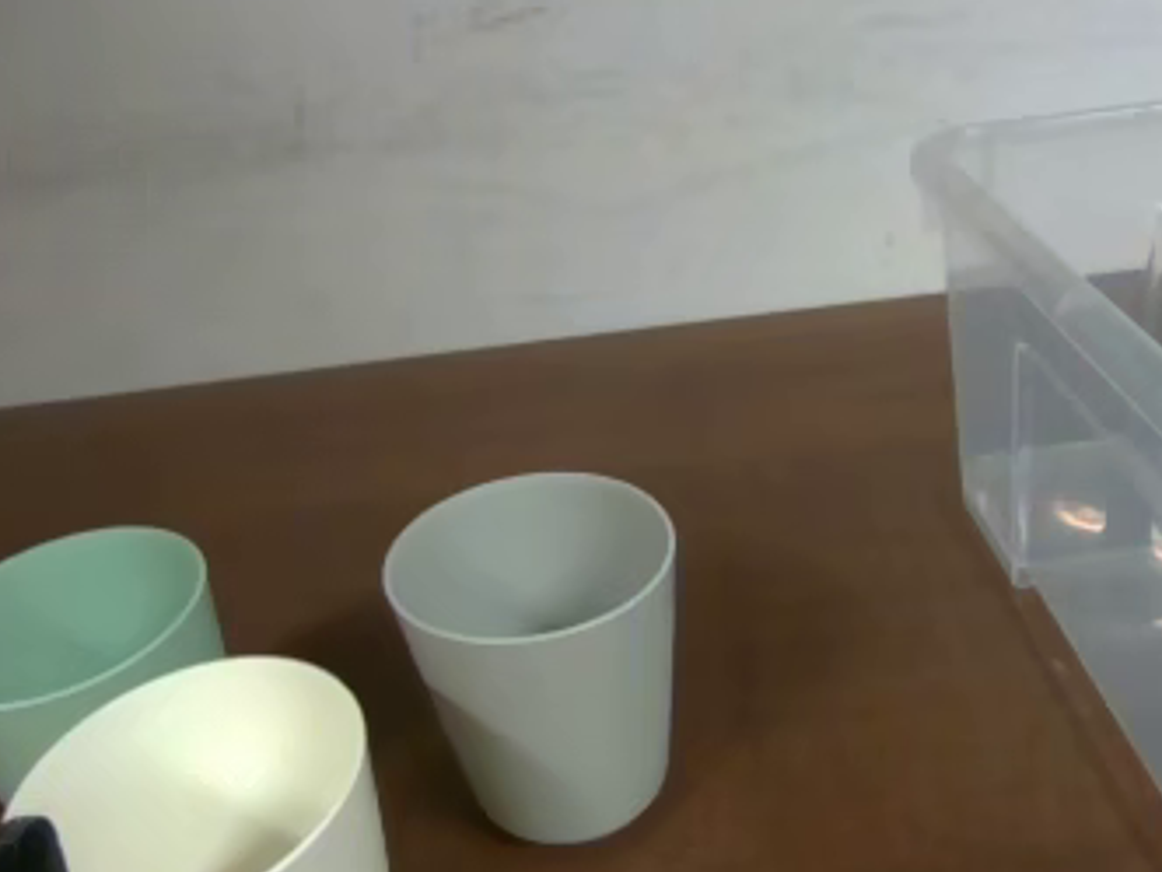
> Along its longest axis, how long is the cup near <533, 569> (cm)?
Approximately 10.0 cm.
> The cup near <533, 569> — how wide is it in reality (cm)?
Approximately 6.3 cm.
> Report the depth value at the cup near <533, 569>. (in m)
Approximately 0.339 m.
